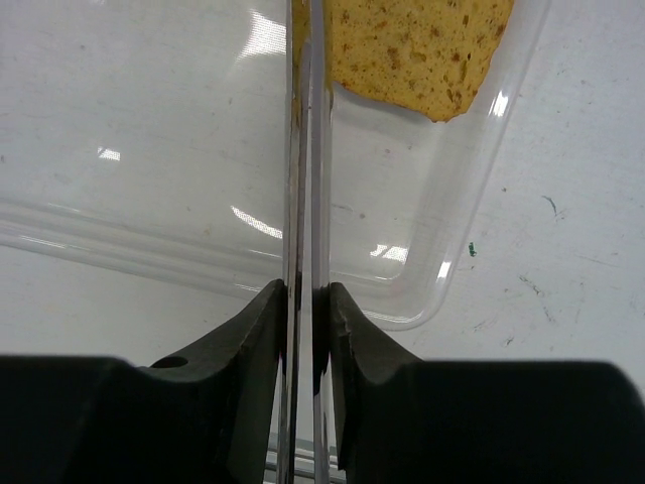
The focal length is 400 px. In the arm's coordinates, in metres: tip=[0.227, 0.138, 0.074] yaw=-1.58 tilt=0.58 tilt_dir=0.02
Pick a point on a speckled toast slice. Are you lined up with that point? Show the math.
Speckled toast slice: pixel (413, 45)
Going straight down, the gripper lands at: (314, 243)
Offset right in the picture ≈ 0.041 m
Offset up in the picture ≈ 0.089 m
Picture right, in the arm's axes = (cos(yaw), sin(yaw)) = (cos(-1.58), sin(-1.58)) = (-0.009, -1.000)
Picture up, in the arm's axes = (-sin(yaw), cos(yaw)) = (1.000, -0.009)
Move = offset right · picture right + offset up · picture up = 0.041 · (-0.009, -1.000) + 0.089 · (1.000, -0.009) = (0.089, -0.042) m
New position = tip + move = (0.227, 0.138) + (0.089, -0.042) = (0.316, 0.096) m
Distance to move = √(0.089² + (-0.042)²) = 0.098 m
Lined up (within 0.02 m)? 0.098 ≥ 0.02, so no
